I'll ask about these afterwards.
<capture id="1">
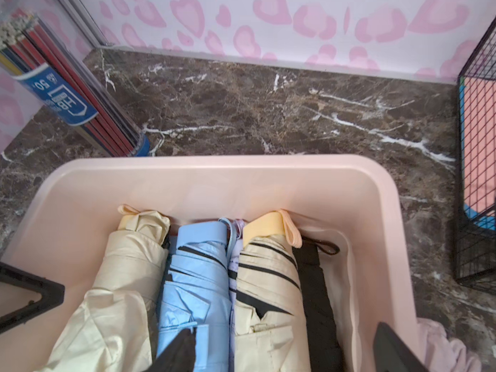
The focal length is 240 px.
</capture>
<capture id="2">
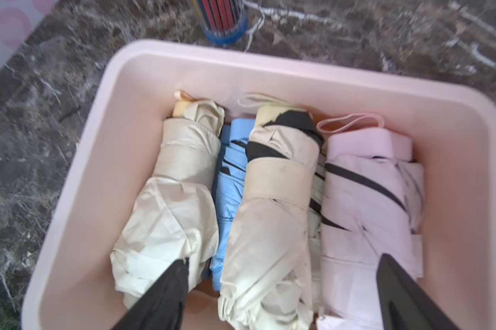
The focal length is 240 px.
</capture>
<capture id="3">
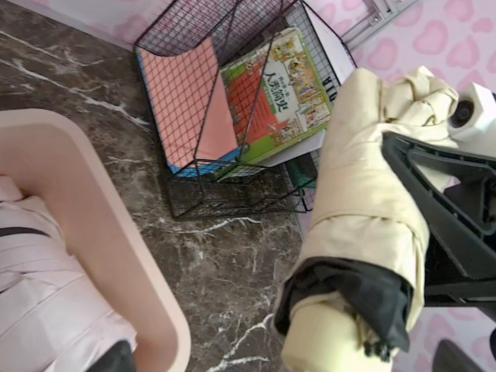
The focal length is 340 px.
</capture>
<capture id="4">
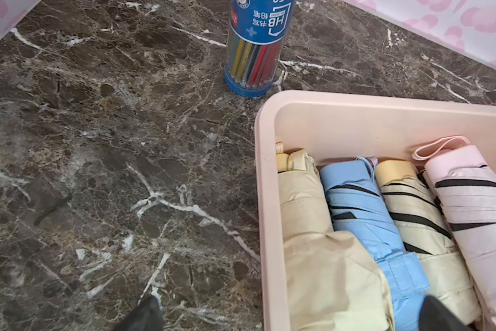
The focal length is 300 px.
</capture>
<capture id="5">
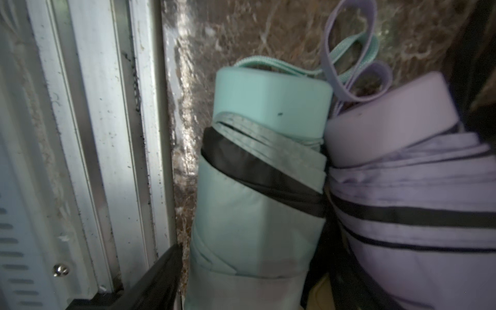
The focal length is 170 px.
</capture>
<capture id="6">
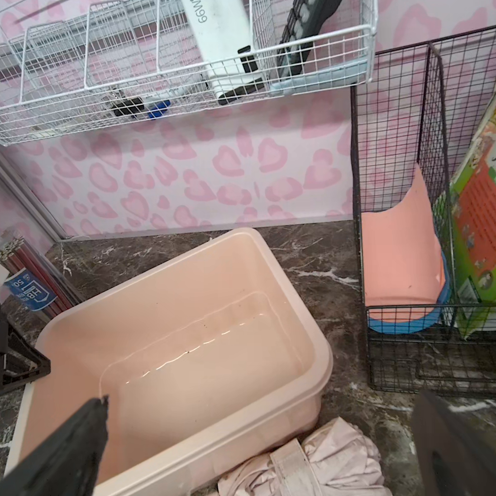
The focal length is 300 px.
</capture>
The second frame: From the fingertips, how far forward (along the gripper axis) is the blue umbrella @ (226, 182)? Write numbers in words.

five inches

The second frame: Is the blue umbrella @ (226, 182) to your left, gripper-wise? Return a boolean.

true

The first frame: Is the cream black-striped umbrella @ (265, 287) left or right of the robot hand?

left

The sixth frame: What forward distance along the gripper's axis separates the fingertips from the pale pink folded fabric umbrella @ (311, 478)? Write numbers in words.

four inches

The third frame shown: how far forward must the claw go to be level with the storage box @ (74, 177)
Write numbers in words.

seven inches

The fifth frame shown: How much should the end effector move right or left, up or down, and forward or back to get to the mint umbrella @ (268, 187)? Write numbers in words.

zero inches to the right, two inches up, zero inches back

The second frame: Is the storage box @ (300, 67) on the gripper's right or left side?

right

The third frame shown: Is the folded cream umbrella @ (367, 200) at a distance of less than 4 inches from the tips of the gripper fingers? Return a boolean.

true

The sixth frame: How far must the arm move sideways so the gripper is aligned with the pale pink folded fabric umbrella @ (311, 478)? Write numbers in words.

two inches to the right

